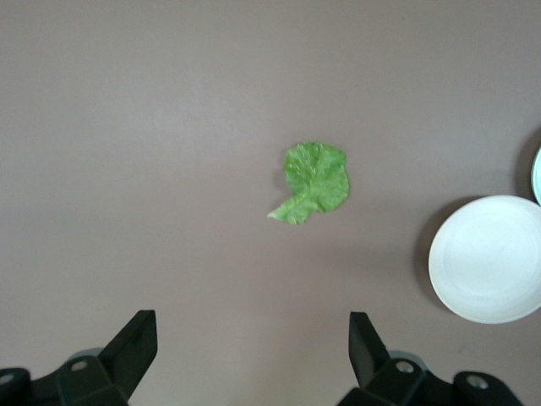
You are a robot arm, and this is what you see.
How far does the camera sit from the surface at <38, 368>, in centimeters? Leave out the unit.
68.3
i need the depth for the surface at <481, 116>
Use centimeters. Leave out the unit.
55.3
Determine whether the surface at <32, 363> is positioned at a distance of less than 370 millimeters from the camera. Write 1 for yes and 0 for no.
0
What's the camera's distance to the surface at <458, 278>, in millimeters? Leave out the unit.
587
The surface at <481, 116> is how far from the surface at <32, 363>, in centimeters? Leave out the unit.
99.4
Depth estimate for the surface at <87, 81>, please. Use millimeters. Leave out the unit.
589
